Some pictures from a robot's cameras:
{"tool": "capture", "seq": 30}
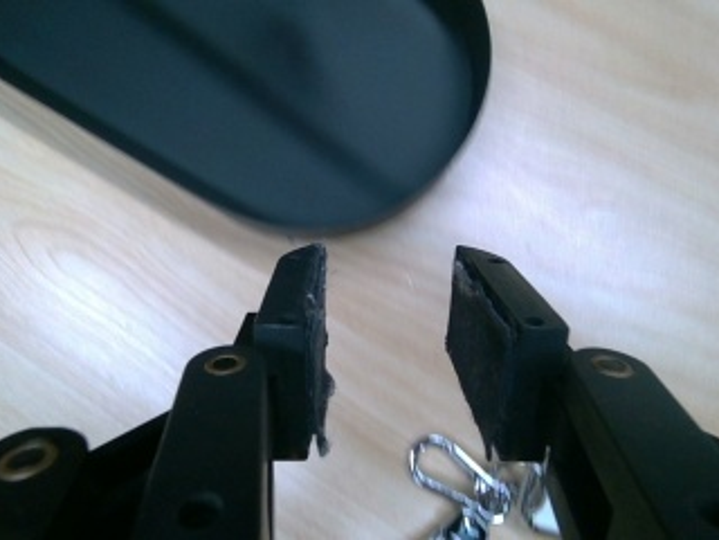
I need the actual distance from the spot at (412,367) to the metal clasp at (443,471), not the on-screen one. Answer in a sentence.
The spot at (412,367) and the metal clasp at (443,471) are 4.7 cm apart.

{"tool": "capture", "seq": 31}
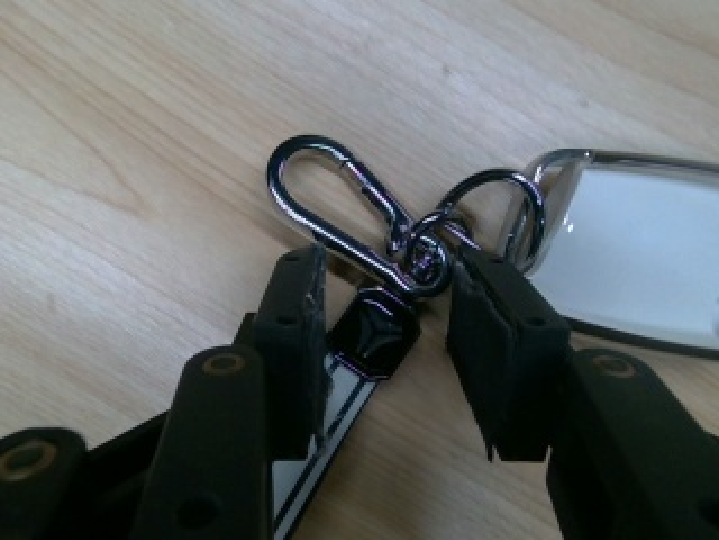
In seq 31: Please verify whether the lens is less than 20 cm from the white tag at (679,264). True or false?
true

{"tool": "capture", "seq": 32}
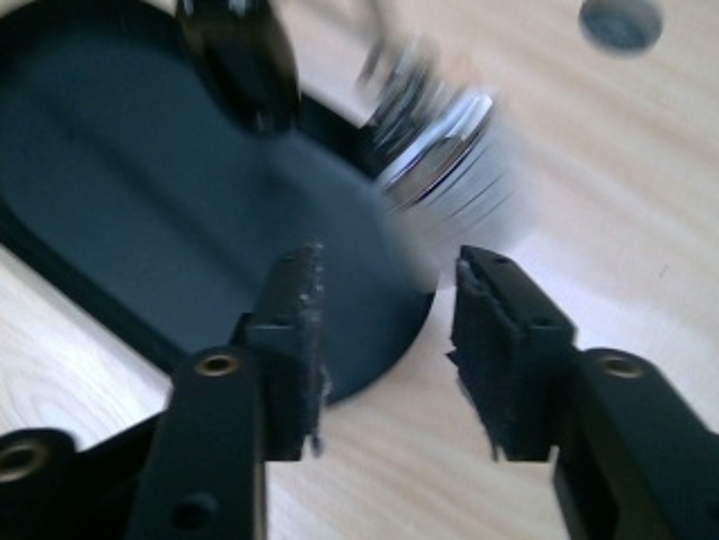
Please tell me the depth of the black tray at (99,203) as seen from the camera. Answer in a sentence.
The black tray at (99,203) is at a depth of 27.1 cm.

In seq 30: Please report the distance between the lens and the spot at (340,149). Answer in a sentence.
In camera coordinates, the spot at (340,149) has a depth of 23.1 cm.

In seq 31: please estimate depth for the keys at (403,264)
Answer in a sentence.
From the lens, the keys at (403,264) is about 9.8 cm away.

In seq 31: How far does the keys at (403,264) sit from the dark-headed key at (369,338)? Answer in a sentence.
The actual distance between the dark-headed key at (369,338) and the keys at (403,264) is close to 1.9 cm.

